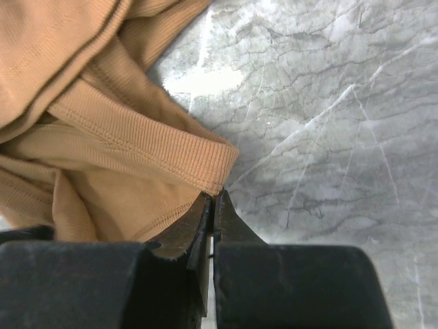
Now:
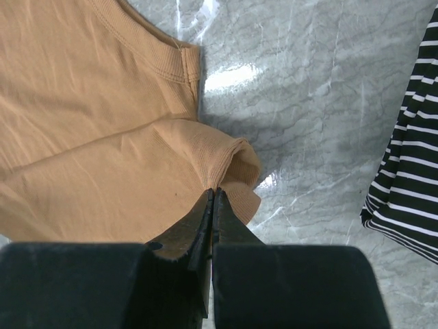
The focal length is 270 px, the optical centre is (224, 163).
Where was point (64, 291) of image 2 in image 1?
on the gripper
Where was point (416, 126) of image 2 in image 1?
out of view
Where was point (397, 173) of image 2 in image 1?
out of view
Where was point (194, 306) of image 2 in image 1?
on the gripper
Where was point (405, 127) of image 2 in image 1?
out of view
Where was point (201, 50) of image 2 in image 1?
out of view
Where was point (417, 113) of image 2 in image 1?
out of view
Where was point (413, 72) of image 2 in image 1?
out of view
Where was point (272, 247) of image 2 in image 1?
on the gripper
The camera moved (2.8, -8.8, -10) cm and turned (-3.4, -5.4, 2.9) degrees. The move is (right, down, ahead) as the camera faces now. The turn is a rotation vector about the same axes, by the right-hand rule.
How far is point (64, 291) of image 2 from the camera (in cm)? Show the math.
In image 1: it moves with the camera, so can't triangulate
Depth: about 3.0 cm
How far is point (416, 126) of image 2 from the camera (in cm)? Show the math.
In image 1: out of view, so can't triangulate
Depth: about 14.9 cm
